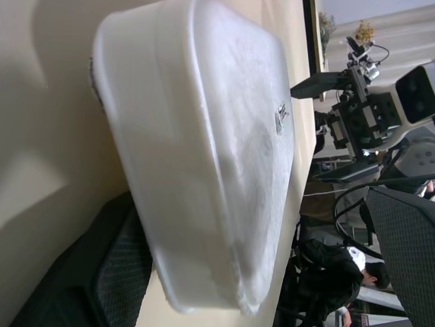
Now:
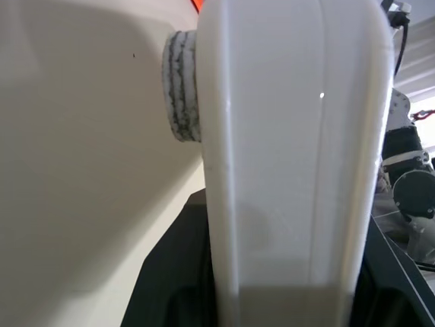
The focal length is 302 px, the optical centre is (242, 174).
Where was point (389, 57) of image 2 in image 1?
moved
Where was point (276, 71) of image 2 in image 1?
out of view
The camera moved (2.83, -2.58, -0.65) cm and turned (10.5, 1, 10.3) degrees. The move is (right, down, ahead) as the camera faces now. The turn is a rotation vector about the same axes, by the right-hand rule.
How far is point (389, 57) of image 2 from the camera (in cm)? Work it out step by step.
Match in image 1: it moved, so can't triangulate
Estimated depth ≈ 5.4 cm
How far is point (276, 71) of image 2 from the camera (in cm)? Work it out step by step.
Match in image 1: out of view, so can't triangulate
Estimated depth ≈ 5.4 cm
